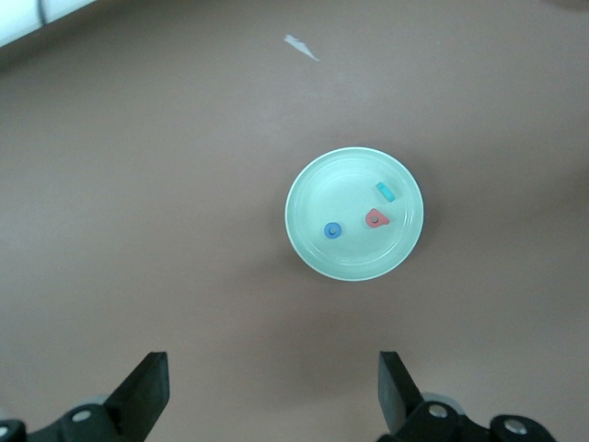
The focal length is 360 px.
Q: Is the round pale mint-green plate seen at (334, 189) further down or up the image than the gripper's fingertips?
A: up
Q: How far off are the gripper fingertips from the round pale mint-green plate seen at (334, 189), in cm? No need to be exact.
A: 38 cm
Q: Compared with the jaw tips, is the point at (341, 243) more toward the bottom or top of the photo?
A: top
